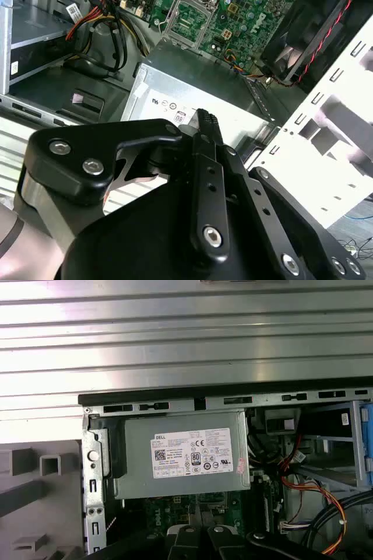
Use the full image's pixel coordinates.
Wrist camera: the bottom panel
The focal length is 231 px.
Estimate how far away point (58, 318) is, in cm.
38.3
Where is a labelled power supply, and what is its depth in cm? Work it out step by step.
Position in the image: (183, 455)
Edge pixels: (126, 458), (246, 449)
Apparent size = sqrt((246 - 126)^2 + (458 - 449)^2) = 120 px
Actual size ≈ 11.7 cm
Depth = focal length * actual size / apparent size = 231 * 11.7 / 120 = 22.5 cm
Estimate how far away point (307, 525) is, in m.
0.31
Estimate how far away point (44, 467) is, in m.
0.33
